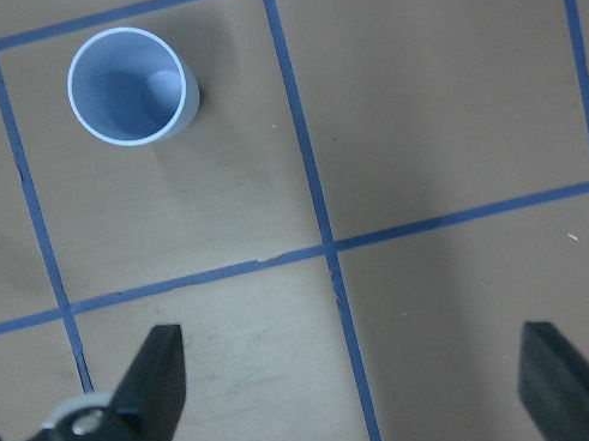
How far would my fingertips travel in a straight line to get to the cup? 37.5 cm
